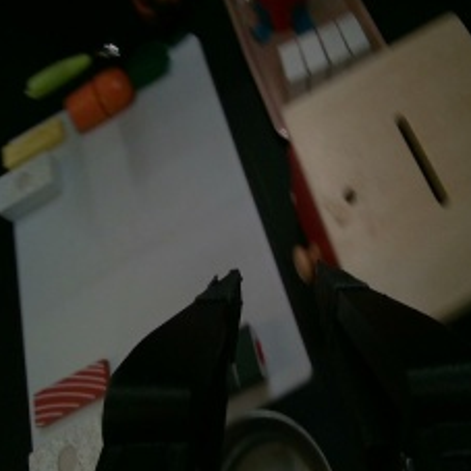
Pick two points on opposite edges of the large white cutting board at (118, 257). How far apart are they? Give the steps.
Actual size ≈ 26.8 cm
Endpoints: (21, 291), (256, 210)
Size in pixels = √((256 - 21)² + (291 - 210)²) = 249 px
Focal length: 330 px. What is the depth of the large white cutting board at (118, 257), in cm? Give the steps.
Depth = focal length · actual size / size in pixels = 330 · 26.8 / 249 = 35.5 cm
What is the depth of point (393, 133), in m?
0.222
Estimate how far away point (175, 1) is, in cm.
43.4
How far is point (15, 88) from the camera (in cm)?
45.5
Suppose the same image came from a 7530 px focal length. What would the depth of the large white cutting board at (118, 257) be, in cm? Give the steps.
Depth = focal length · actual size / size in pixels = 7530 · 26.8 / 249 = 810.5 cm
